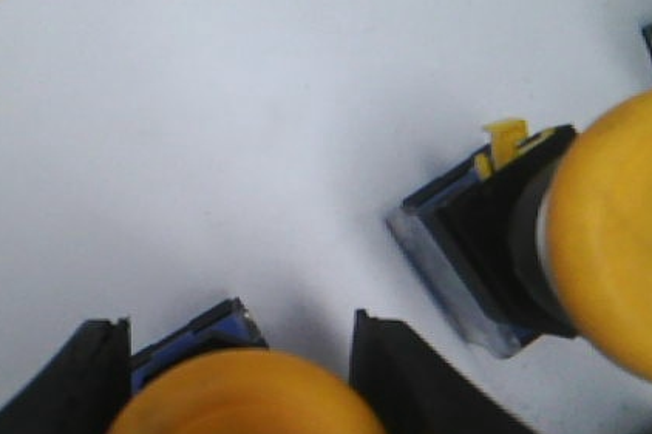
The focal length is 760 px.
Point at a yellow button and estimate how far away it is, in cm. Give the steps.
Pixel: (640, 193)
Opposite edges: (638, 96), (638, 372)
Span in the image = 372 − 96 = 276 px
Actual span ≈ 3.4 cm
Depth = focal length × actual span ÷ span in the image = 760 × 3.4 ÷ 276 = 9.4 cm
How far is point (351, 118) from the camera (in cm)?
16.7
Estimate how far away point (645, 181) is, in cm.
9.2
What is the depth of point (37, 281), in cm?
15.9
